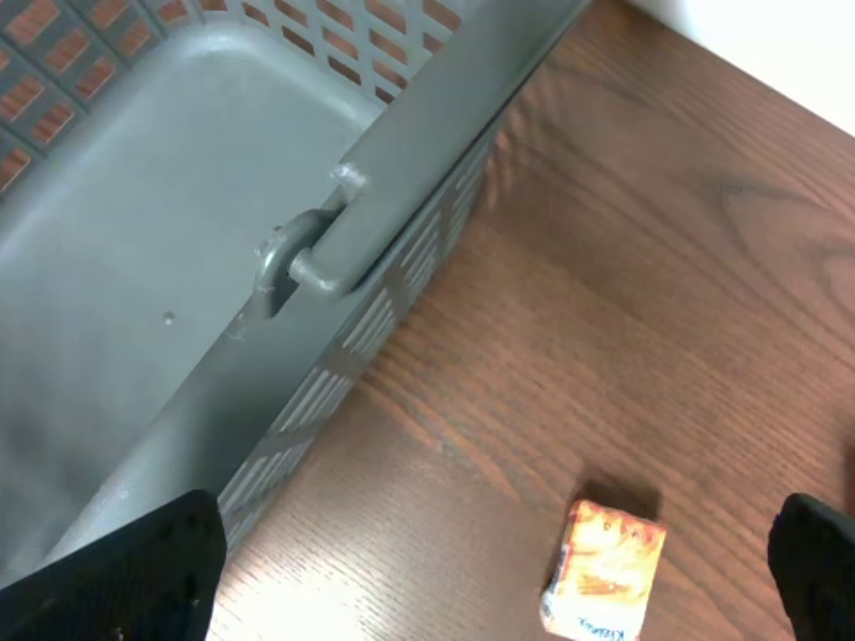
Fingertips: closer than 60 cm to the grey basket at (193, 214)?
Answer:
Yes.
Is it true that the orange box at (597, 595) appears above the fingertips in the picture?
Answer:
No.
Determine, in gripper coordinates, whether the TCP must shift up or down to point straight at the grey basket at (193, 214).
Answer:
Down.
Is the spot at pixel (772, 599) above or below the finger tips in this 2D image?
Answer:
Below.
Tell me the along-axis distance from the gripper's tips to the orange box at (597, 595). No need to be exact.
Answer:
0.15 m.
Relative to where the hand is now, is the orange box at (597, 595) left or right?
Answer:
Right.
